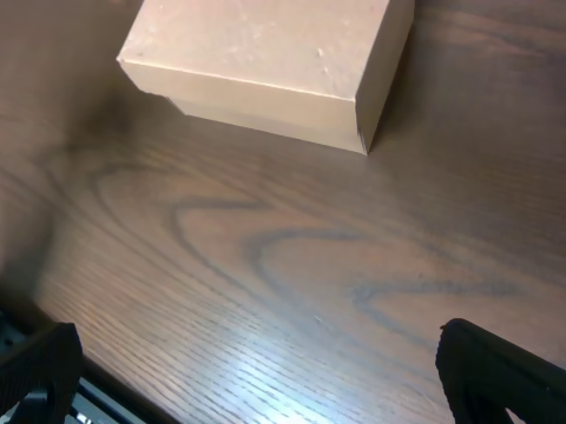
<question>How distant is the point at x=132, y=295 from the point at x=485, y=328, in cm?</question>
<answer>29.3 centimeters</answer>
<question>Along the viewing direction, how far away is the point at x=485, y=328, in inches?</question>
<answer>10.7 inches</answer>
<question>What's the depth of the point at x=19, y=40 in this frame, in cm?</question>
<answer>49.7 centimeters</answer>
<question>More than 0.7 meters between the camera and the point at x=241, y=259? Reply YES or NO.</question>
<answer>NO</answer>
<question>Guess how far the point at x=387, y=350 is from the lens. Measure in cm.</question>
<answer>28.5 centimeters</answer>
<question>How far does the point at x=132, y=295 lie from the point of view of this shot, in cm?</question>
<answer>35.4 centimeters</answer>
